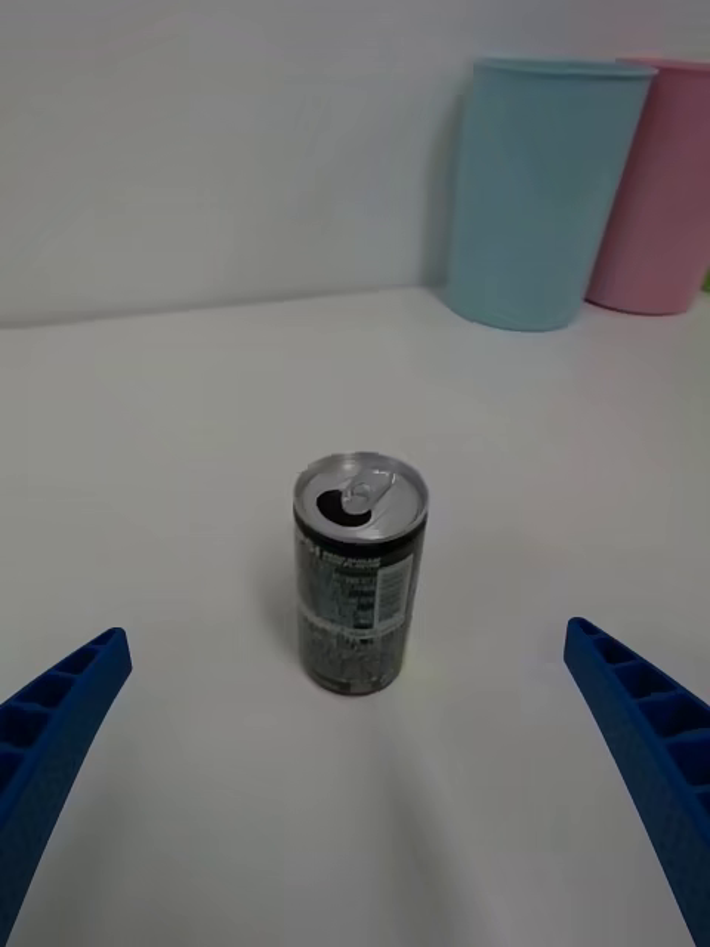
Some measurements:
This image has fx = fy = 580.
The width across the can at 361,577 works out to 2 inches.
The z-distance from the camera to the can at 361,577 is 9 inches.
